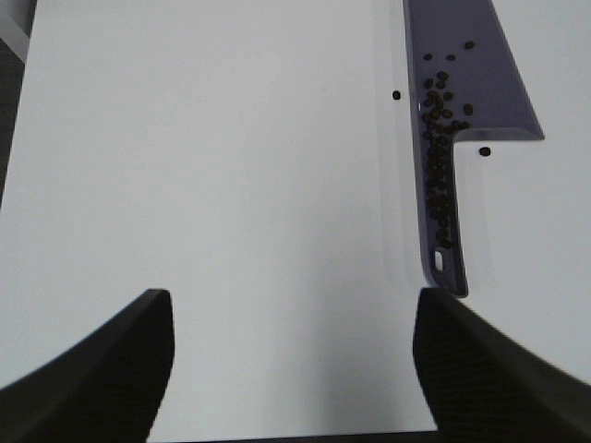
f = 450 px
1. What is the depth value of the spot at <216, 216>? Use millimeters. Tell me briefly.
Around 394 mm.
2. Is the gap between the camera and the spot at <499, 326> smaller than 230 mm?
no
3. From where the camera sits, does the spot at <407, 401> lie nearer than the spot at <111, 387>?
no
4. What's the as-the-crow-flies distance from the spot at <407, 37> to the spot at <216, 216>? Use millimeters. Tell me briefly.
Estimated: 246 mm.
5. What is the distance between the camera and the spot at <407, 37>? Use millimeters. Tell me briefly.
434 mm from the camera.
